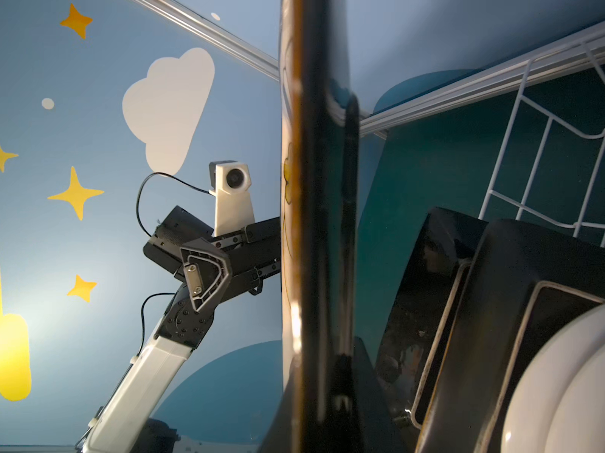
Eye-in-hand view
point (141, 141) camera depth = 648mm
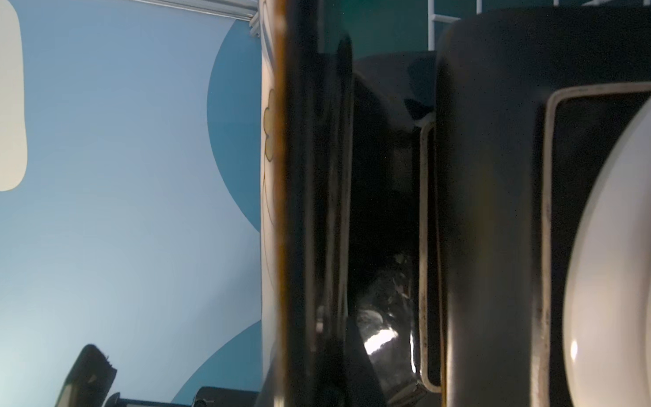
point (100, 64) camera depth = 524mm
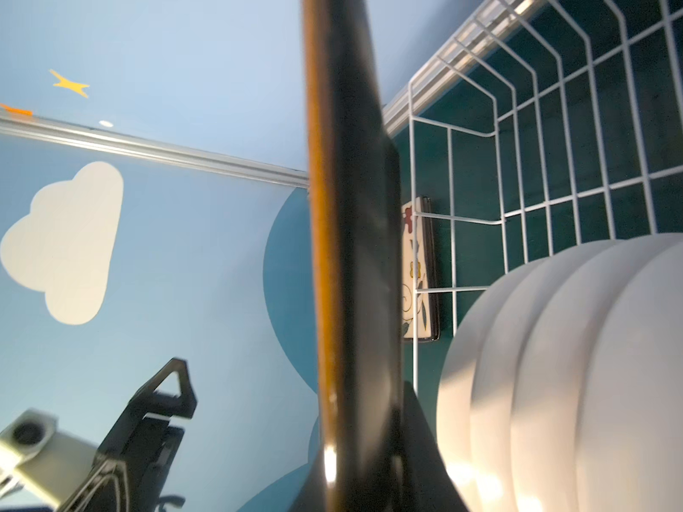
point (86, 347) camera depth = 639mm
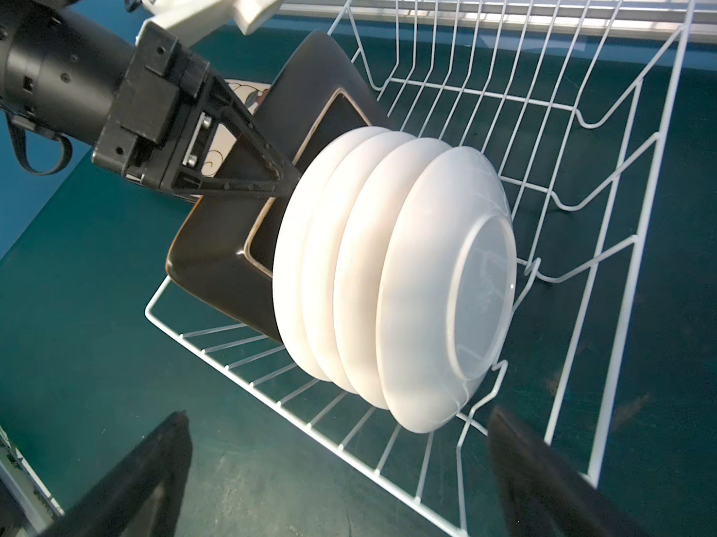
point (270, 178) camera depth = 201mm
